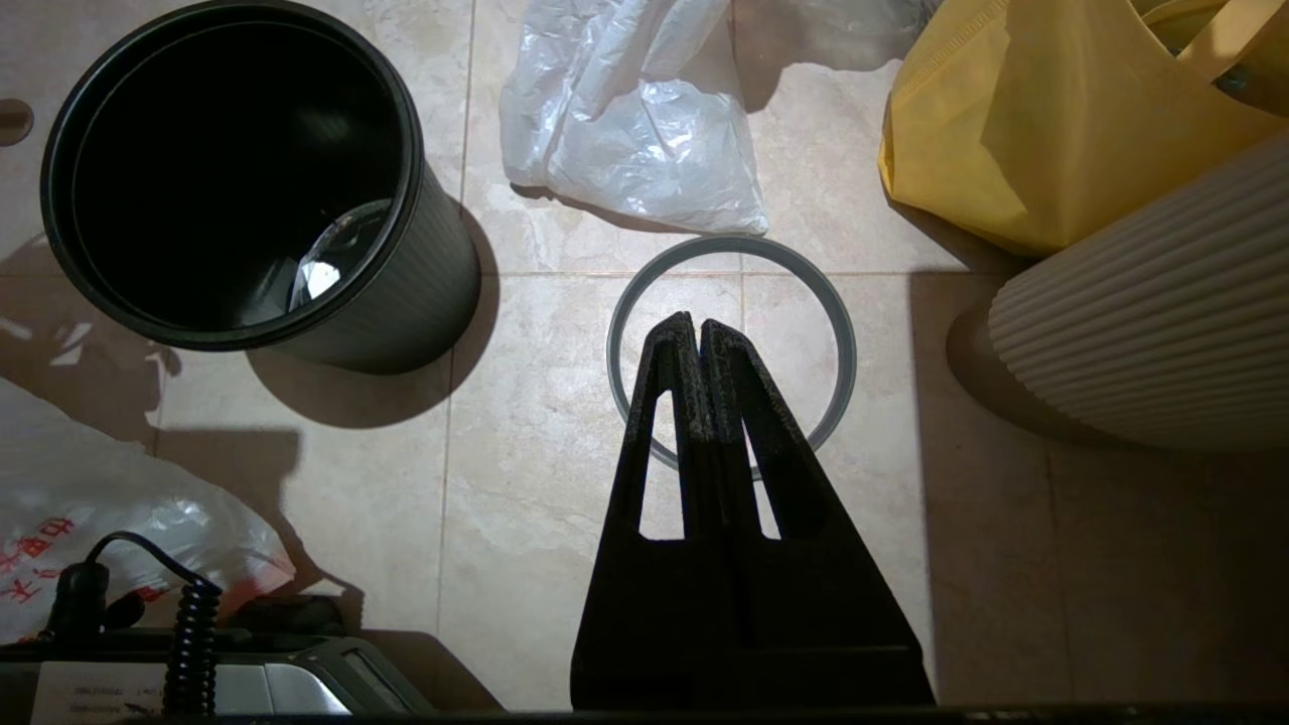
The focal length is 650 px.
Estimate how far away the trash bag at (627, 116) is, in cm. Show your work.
Actual span: about 25.1 cm
Edges: (500, 116), (745, 116)
Span in pixels = 745 - 500 = 245 px
Distance from the camera = focal length * actual span / span in pixels = 650 * 25.1 / 245 = 66.6 cm
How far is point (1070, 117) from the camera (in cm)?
47.3
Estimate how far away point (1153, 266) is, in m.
0.401
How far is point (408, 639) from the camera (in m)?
0.634
